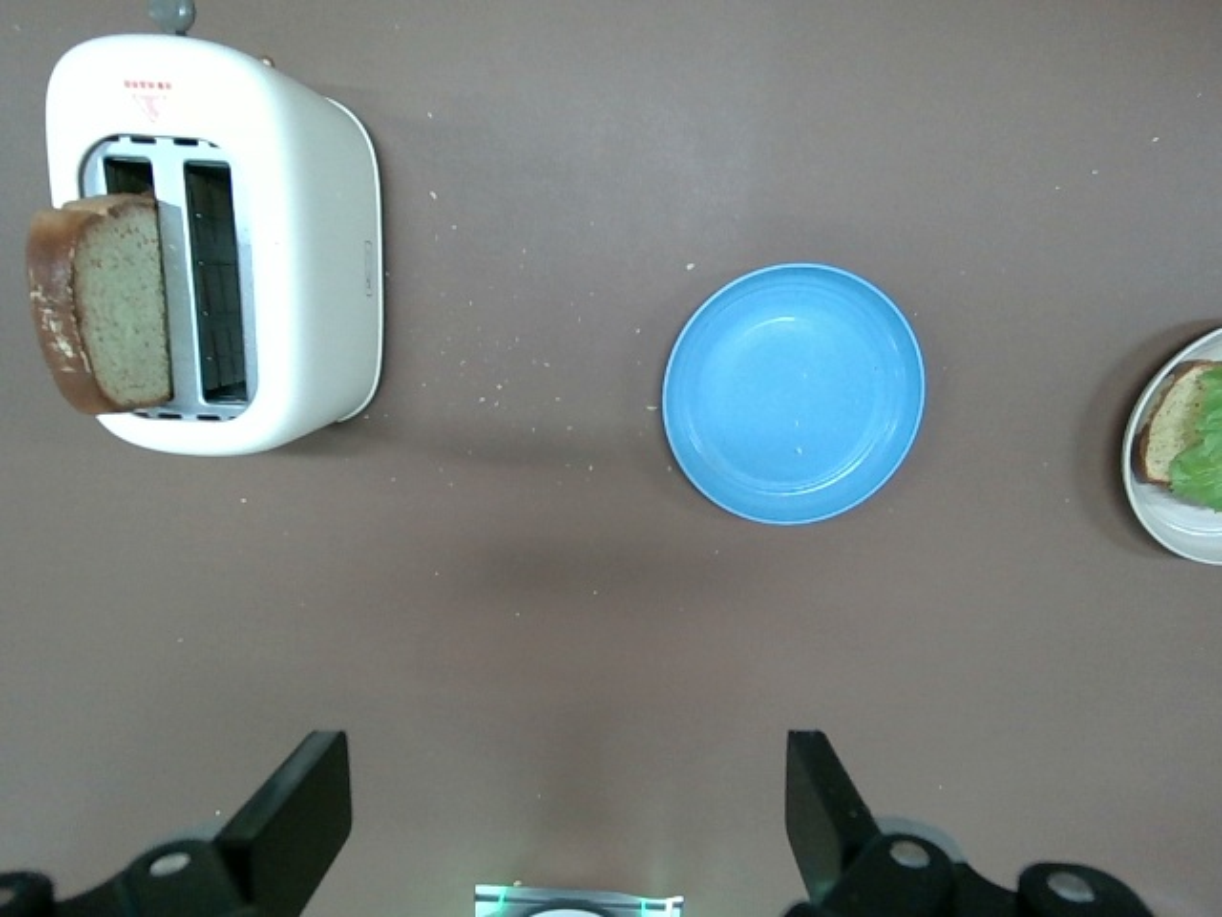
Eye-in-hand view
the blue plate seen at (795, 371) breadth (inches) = 7.8
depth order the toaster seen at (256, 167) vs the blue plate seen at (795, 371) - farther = blue plate
